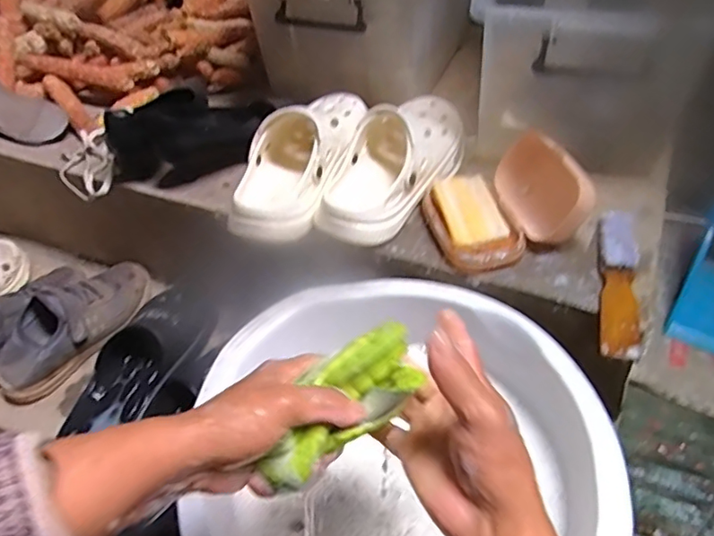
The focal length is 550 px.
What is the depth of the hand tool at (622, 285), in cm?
59.9
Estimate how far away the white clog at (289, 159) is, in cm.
70.6
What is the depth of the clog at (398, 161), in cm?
70.0
